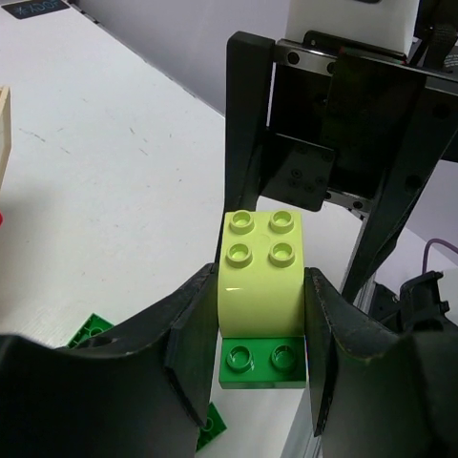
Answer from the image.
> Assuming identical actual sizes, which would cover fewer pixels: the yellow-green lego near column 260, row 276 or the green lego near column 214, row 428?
the green lego
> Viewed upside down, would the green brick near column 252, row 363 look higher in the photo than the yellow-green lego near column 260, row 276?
yes
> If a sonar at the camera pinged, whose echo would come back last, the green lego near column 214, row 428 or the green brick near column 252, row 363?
the green lego
